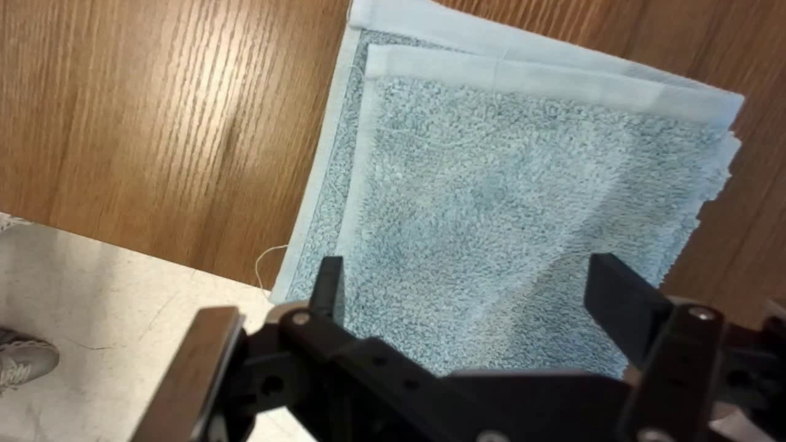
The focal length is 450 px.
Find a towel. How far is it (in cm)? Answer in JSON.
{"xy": [536, 164], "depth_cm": 22.2}
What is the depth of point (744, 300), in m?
0.245
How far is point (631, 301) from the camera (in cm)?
13.1
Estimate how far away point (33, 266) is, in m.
0.967
